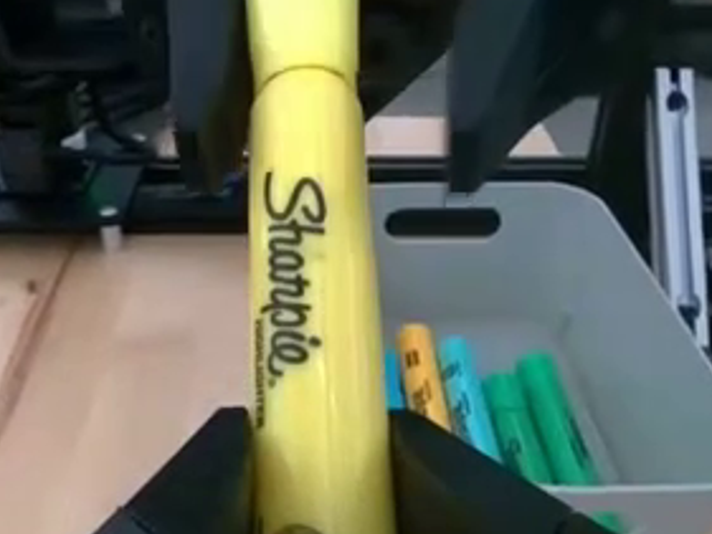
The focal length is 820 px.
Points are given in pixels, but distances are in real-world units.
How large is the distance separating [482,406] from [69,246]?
282 millimetres

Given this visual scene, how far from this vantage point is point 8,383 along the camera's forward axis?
39.2 cm

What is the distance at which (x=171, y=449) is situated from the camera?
0.363 metres

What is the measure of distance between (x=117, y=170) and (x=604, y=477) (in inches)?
13.91

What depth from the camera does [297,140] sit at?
0.114m

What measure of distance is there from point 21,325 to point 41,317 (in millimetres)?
12

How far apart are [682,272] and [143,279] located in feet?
0.972

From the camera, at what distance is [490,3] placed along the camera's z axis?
12.8cm

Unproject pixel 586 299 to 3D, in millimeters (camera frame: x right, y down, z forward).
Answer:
(108, 17, 411)

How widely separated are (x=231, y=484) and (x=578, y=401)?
13.20 inches

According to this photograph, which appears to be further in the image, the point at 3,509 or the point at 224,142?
the point at 3,509

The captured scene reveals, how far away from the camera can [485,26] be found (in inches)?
5.00

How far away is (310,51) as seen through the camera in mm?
119

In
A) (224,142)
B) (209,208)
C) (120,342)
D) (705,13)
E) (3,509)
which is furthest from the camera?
(209,208)

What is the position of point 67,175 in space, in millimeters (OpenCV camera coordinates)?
(-186, -59, 511)

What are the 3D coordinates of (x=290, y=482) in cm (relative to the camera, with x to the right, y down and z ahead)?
(-0.8, 2.5, 9.5)

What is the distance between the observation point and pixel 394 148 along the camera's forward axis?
0.622 metres

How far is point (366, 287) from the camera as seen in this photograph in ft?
0.354

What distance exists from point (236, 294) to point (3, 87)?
180mm

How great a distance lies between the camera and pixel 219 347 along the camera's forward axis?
42.6cm

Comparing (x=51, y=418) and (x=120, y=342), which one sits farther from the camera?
(x=120, y=342)

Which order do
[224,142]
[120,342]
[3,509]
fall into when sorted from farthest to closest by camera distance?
[120,342]
[3,509]
[224,142]

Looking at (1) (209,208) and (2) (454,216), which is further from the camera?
(1) (209,208)
